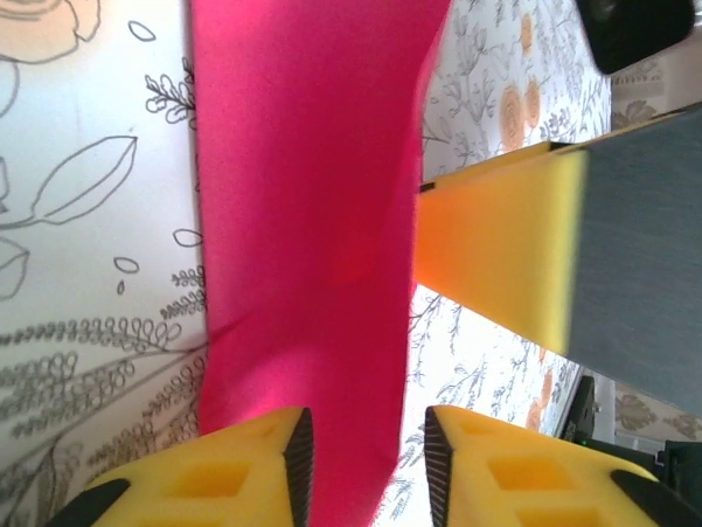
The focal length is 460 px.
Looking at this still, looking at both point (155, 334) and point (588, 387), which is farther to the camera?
point (588, 387)

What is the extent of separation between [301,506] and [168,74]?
0.083m

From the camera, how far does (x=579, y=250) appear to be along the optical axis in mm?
75

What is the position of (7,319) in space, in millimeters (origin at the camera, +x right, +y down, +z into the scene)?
(-50, 8, 66)

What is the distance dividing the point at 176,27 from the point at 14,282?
0.052m

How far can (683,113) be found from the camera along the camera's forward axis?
0.073 m

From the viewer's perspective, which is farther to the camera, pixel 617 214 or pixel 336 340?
pixel 336 340

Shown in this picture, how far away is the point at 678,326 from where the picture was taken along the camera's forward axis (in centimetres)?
7.7

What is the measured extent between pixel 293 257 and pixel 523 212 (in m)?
0.051

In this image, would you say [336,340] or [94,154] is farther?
[336,340]

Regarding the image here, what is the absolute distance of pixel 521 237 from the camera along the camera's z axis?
78mm

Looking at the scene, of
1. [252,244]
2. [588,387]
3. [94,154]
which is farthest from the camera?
[588,387]

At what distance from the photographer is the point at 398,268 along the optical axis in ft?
0.329

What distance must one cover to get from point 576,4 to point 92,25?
0.452 feet

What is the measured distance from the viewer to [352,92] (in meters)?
0.107

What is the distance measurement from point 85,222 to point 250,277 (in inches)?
1.32

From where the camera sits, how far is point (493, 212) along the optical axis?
81mm

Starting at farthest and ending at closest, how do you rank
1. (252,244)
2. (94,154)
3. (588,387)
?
(588,387) > (252,244) > (94,154)

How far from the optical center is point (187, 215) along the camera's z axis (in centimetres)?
8.8

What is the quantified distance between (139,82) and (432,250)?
0.061 meters

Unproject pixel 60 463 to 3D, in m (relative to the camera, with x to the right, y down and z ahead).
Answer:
(-0.046, 0.032, 0.073)

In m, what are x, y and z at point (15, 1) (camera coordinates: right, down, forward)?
(-0.047, -0.037, 0.064)

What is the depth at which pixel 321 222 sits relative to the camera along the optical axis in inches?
4.18
